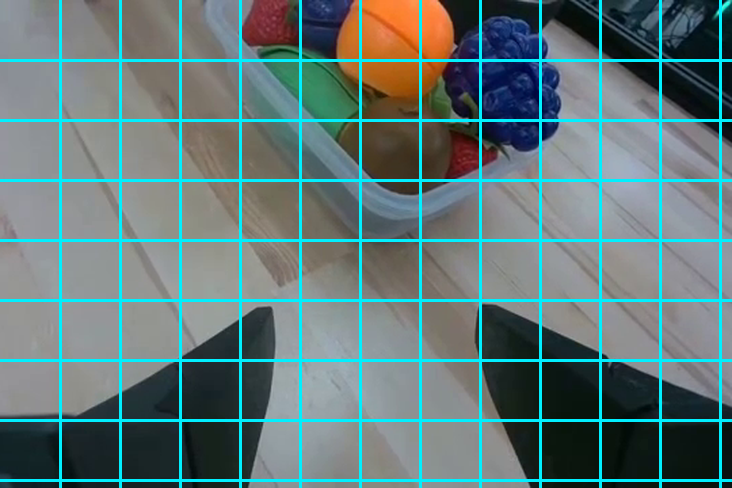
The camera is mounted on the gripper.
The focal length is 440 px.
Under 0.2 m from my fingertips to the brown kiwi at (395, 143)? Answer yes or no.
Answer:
yes
